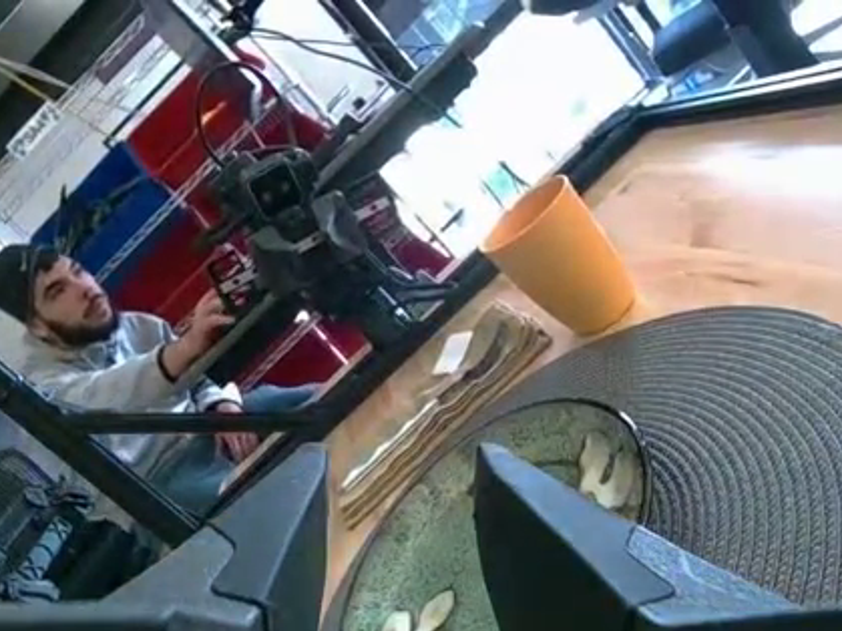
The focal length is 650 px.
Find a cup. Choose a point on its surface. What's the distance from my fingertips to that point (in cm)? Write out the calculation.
Where the fingertips would meet: pixel (410, 473), depth ≈ 10.9 cm
Cup: pixel (551, 250), depth ≈ 44.8 cm
Forward = object depth - fingertip depth = 44.8 - 10.9 = 33.9 cm
Right of the fingertips ≈ 13.0 cm
Down from the fingertips ≈ -9.5 cm
Distance = √(forward² + right² + down²) = √(33.9² + 13.0² + (-9.5)²) = 37.5 cm
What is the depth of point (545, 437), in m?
0.403
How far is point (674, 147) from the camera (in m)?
0.632
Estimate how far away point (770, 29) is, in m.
1.144
